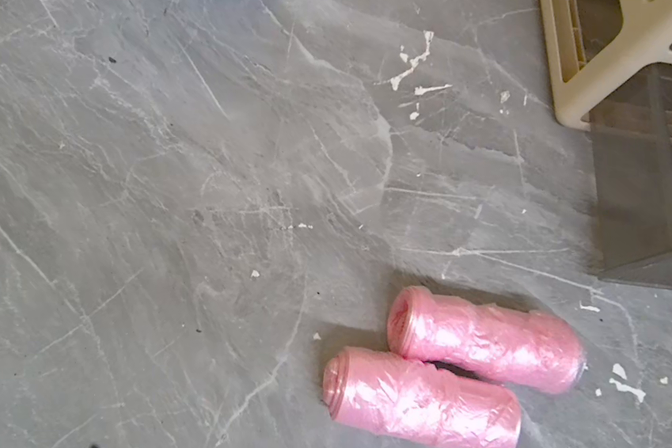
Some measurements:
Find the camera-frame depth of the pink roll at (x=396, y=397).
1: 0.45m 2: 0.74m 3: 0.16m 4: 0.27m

4: 0.27m

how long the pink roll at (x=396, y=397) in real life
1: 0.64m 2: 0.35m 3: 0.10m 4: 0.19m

3: 0.10m

